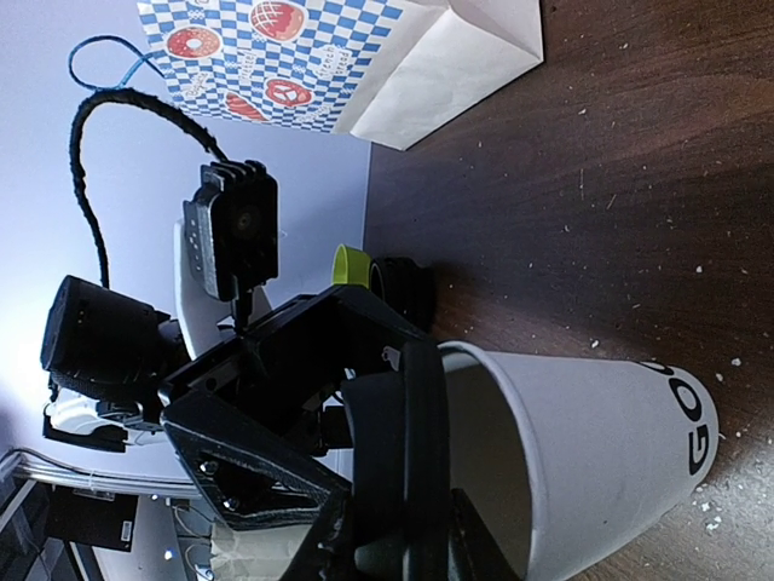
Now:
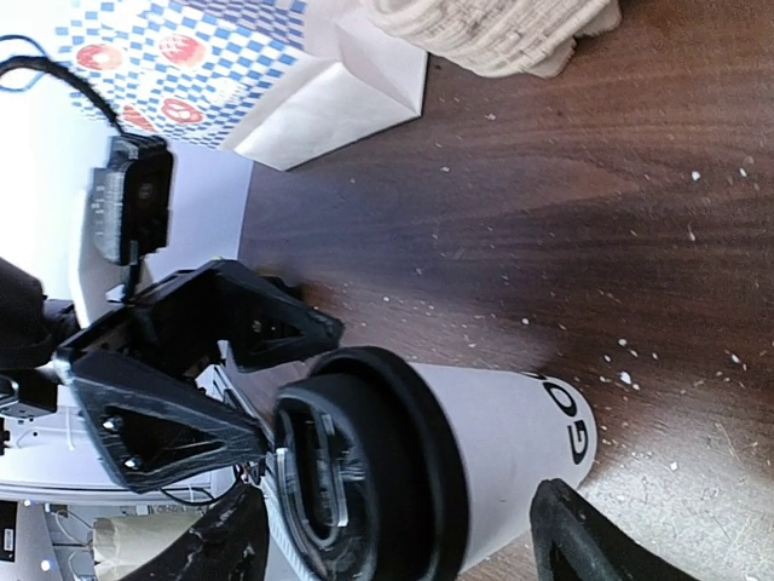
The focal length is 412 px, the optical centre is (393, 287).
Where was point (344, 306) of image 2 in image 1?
[483, 279]
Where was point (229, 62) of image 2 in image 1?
[330, 25]
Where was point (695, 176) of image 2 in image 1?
out of view
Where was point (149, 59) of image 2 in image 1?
[244, 37]
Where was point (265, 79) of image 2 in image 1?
[371, 40]
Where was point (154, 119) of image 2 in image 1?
[260, 105]
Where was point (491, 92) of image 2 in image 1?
[619, 21]
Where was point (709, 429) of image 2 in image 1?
out of view
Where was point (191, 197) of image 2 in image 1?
[311, 190]
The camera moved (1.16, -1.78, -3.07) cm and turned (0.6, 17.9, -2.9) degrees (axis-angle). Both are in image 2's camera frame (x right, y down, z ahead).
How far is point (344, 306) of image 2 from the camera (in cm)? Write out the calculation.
Same point in image 1: (483, 279)
Lens distortion: small
Corrected for the turn = (483, 279) rotated by (-0.6, -17.9, 2.9) degrees = (353, 285)
Shift in y = 285 − 306 = -21 px
Pixels from centre = 285 − 287 = -2 px
Depth = (focal length × move down − pixels from centre × move ahead) / shift = (412 × (-1.78) − (-2) × (-3.07)) / (-21) = (-733.36 − 6.14) / (-21) = -739.5 / (-21) = 35.2 cm
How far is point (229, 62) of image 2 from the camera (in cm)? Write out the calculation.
Same point in image 1: (330, 25)
Lens distortion: too large to triangulate
Depth ≈ 24.3 cm
